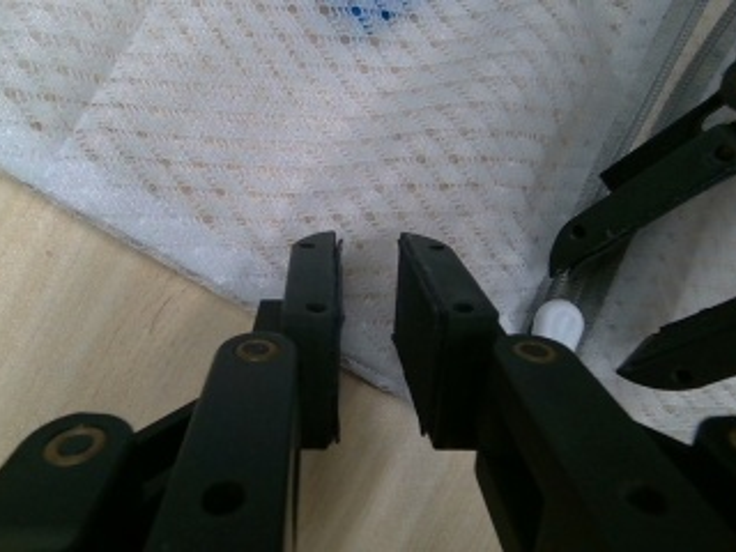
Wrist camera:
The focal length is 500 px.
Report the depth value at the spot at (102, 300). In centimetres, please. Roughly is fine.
10 cm
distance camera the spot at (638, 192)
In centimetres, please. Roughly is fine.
11 cm
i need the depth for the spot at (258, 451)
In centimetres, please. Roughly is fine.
5 cm
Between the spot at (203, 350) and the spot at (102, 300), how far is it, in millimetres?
24 mm
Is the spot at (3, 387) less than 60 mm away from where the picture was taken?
no
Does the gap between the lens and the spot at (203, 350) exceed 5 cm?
yes
